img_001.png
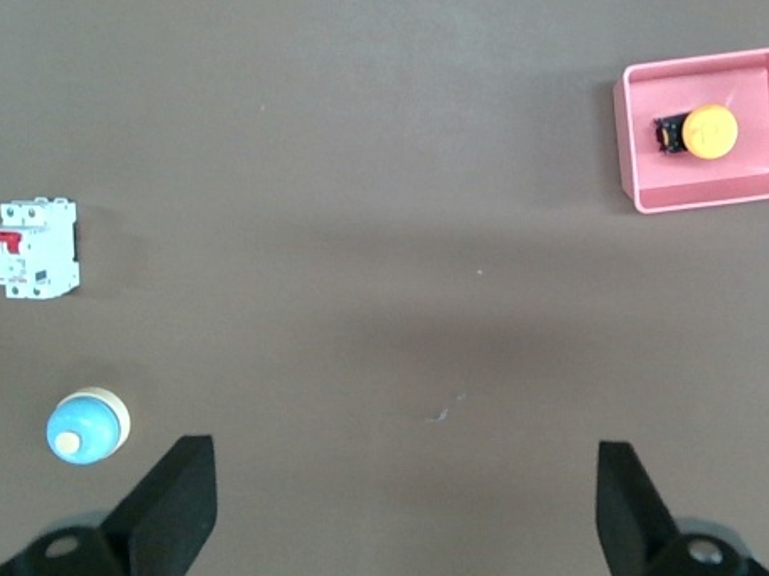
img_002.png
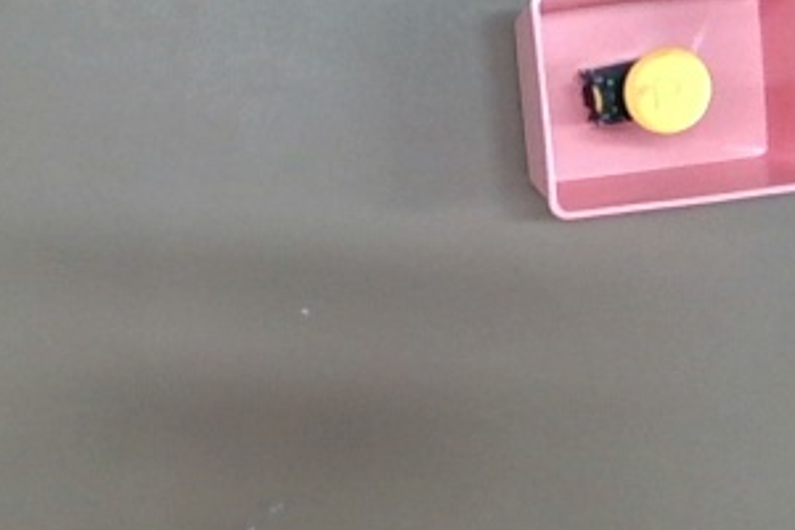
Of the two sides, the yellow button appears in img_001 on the right.
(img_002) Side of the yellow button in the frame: right.
